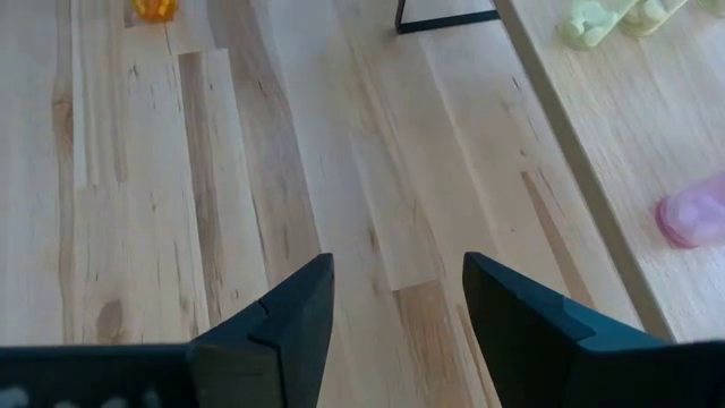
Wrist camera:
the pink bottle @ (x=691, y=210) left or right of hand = Right.
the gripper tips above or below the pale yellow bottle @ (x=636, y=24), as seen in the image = Below.
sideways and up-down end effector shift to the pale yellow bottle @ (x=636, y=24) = Right: 121 millimetres, up: 77 millimetres.
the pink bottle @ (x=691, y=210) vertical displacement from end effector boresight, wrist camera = Up: 5 millimetres.
